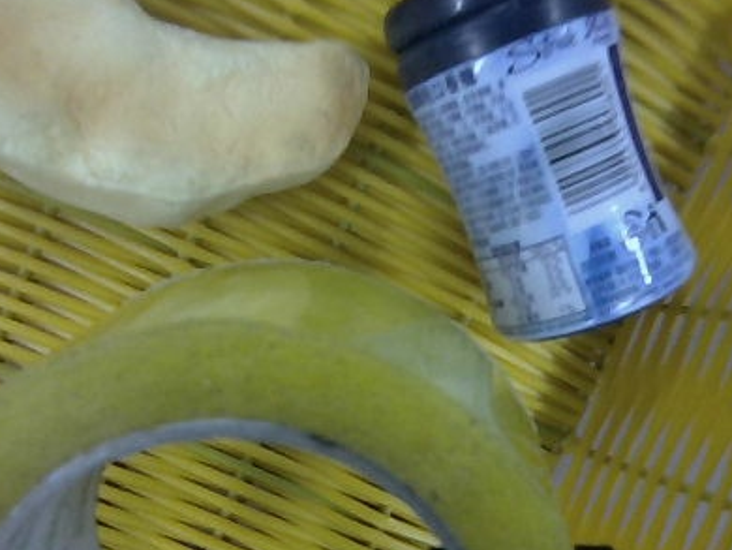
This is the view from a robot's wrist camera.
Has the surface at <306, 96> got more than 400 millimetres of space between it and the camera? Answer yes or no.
no
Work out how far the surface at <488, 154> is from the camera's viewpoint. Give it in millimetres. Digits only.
180
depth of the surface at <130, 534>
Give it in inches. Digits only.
9.3
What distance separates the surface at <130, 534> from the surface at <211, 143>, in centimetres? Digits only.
11.2
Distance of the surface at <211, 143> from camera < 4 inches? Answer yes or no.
no
